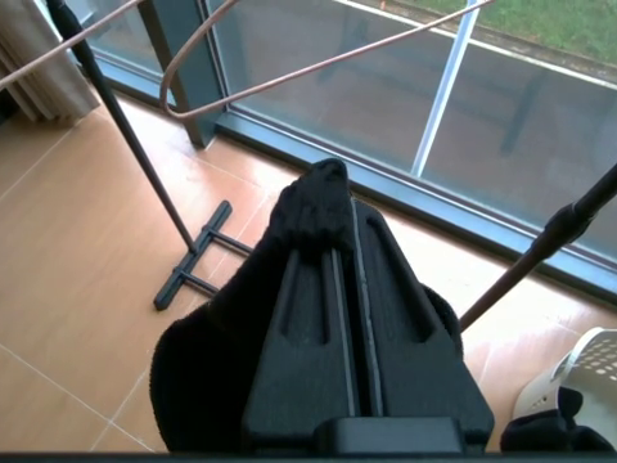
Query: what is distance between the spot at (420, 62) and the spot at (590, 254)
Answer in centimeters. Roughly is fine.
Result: around 80 centimeters
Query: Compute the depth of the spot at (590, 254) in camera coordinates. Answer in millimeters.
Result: around 1255 millimeters
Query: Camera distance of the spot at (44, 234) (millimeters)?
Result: around 1357 millimeters
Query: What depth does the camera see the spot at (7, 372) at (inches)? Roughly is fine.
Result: around 45 inches
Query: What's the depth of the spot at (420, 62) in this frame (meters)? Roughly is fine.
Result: around 1.01 meters
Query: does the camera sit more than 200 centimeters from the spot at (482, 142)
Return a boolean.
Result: false
